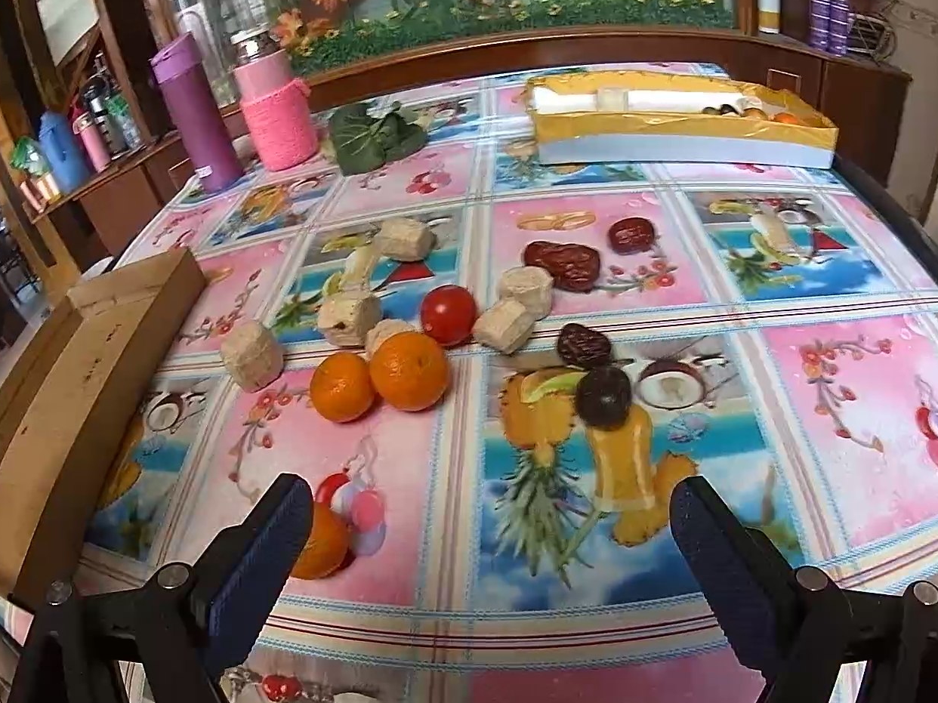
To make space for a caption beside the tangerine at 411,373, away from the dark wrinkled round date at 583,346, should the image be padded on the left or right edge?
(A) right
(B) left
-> B
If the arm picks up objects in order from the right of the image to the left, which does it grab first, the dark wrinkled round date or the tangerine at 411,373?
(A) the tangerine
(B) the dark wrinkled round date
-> B
